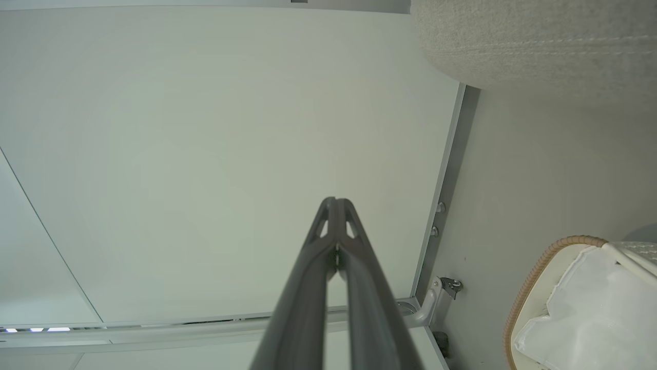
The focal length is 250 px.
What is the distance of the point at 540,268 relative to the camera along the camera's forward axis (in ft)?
1.272

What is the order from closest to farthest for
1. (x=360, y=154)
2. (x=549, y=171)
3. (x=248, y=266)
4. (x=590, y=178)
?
(x=590, y=178)
(x=549, y=171)
(x=360, y=154)
(x=248, y=266)

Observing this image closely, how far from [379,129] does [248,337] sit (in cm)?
89.3

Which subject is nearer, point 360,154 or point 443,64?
point 443,64

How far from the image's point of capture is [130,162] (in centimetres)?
66.7

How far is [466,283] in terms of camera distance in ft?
2.753

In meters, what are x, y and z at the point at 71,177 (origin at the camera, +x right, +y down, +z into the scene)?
(-0.703, -0.068, 0.664)

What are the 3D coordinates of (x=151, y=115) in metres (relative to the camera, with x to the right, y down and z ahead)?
(-0.438, -0.214, 0.617)

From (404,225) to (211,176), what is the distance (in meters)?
0.642

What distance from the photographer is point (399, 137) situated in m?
0.728

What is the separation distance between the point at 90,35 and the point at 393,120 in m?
0.728

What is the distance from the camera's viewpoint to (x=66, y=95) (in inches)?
22.25

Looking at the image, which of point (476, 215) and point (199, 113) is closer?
point (199, 113)

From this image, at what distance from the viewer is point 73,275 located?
0.831 m

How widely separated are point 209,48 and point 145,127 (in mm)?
257

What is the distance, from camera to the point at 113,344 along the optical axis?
0.921 metres

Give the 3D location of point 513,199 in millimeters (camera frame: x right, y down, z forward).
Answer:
(460, -8, 628)

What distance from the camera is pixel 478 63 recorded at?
0.254 metres

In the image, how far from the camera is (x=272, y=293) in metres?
0.987

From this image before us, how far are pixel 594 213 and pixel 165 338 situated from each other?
131.0 cm

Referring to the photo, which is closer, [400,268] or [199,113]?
[199,113]

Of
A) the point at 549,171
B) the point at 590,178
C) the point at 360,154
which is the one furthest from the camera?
the point at 360,154

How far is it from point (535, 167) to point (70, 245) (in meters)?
1.318
